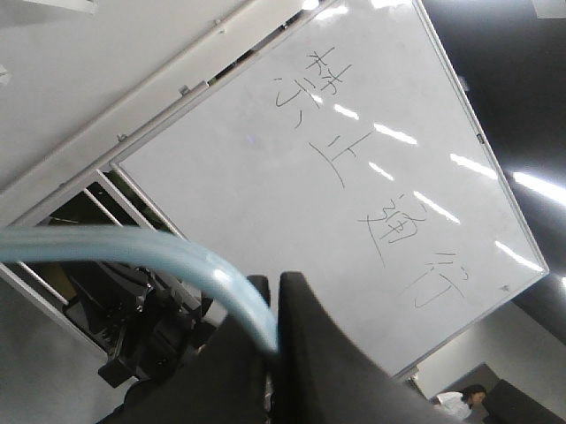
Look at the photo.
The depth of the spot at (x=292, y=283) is 0.11 m.
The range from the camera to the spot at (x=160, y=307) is 0.40 m.
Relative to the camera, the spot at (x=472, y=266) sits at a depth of 1.37 m.
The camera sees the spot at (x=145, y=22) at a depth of 1.30 m.
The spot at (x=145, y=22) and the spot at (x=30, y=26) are 0.31 m apart.
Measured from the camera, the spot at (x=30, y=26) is 1.22 m away.
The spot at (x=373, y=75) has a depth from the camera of 1.15 m.
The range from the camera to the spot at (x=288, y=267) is 1.28 m.
